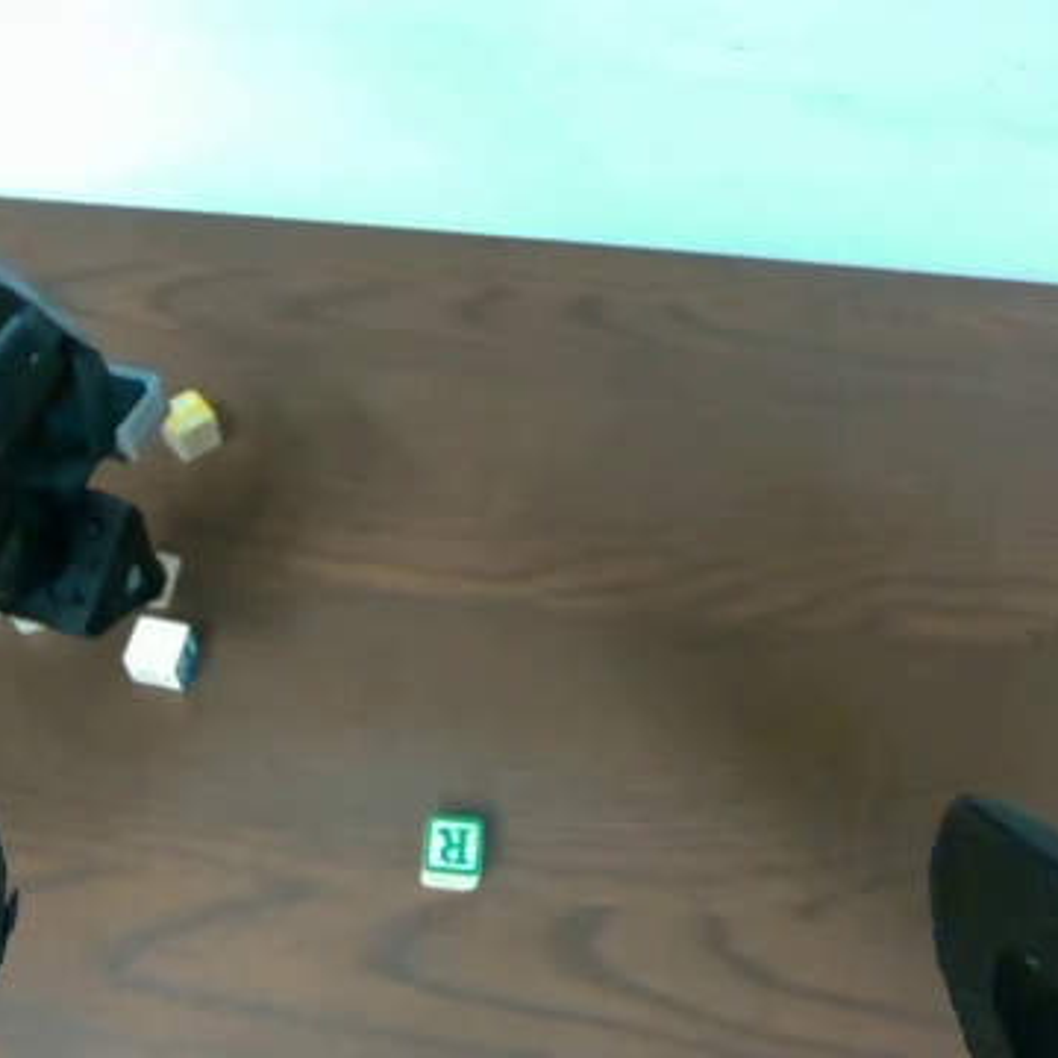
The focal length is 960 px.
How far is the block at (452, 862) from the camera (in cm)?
46.7
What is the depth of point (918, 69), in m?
0.673
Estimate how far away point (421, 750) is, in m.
0.548
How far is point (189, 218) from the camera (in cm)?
78.9
